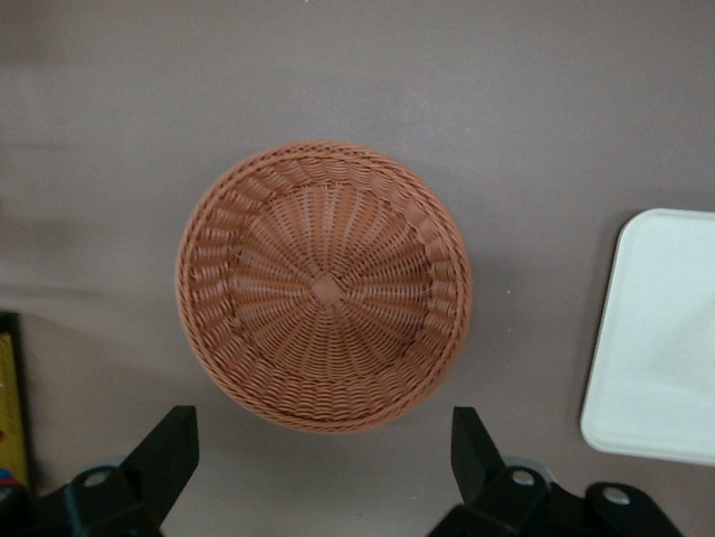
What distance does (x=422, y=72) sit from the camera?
426 mm

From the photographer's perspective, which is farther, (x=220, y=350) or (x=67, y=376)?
(x=67, y=376)

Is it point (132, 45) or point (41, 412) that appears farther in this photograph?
point (41, 412)

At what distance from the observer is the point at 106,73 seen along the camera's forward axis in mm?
456

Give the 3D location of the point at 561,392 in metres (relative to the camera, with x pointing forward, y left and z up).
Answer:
(0.478, -0.222, -0.130)

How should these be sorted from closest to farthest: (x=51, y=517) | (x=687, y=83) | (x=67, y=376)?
(x=51, y=517) < (x=687, y=83) < (x=67, y=376)

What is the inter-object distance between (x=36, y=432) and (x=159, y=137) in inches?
16.36

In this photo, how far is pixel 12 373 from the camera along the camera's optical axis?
52.1 cm

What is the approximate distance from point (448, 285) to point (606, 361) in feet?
0.65

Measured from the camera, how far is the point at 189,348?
511mm

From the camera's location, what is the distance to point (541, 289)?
457mm

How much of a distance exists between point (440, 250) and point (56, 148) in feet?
1.43

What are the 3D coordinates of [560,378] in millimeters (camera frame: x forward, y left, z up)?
(475, -220, -115)

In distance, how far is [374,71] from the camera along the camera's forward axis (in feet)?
1.41

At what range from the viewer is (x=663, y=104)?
411 millimetres

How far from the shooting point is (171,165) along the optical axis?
46.9cm

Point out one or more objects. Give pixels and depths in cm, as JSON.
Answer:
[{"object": "tray", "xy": [658, 346], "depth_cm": 45.4}, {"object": "basket", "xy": [201, 279], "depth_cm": 44.9}]

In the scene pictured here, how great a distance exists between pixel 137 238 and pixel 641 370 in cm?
57.3
